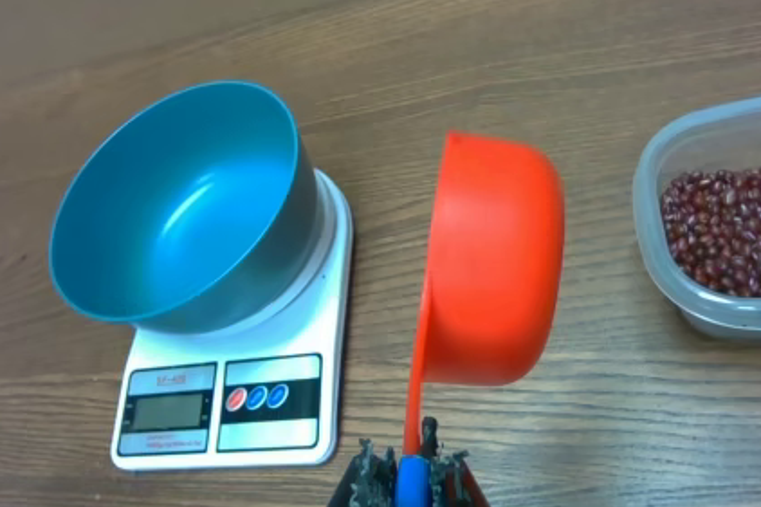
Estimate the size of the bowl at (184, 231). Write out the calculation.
Actual size ≈ 16.4 cm
Edges: (51, 266), (310, 167)
Apparent size = √((310 - 51)² + (266 - 167)²) = 277 px
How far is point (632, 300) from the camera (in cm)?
33.3
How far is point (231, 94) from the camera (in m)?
0.372
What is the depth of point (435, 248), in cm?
12.0
